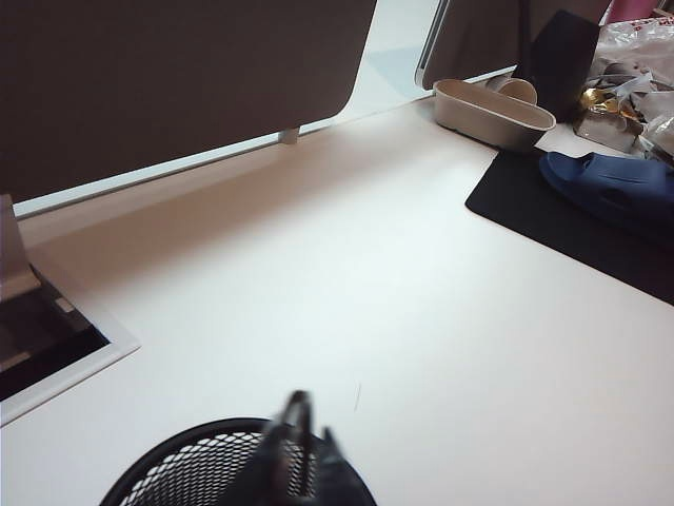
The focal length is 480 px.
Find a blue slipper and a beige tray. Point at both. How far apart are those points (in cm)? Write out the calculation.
Blue slipper: pixel (628, 194), depth: about 57.9 cm
Beige tray: pixel (503, 121), depth: about 68.3 cm
Difference in the image plane: about 16.4 cm
Depth difference = 68.3 - 57.9 = 10.4 cm
Total distance = sqrt(difference in the image plane^2 + depth difference^2) = sqrt(16.4^2 + 10.4^2) = 19.4 cm
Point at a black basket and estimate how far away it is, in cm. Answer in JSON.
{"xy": [191, 468], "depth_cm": 16.6}
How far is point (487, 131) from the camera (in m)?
0.71
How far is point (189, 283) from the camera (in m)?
0.35
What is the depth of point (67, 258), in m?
0.34
